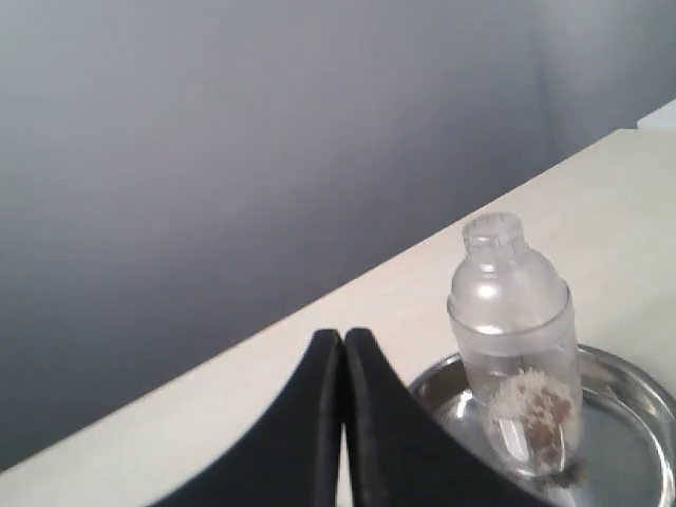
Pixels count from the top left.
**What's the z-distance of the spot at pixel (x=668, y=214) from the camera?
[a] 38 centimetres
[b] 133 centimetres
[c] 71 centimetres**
[c]

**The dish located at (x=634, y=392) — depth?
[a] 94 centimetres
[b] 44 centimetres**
[b]

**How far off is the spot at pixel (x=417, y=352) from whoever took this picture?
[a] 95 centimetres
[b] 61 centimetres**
[b]

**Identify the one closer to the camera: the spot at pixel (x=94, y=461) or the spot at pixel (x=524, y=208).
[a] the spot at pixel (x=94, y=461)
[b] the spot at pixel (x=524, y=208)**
[a]

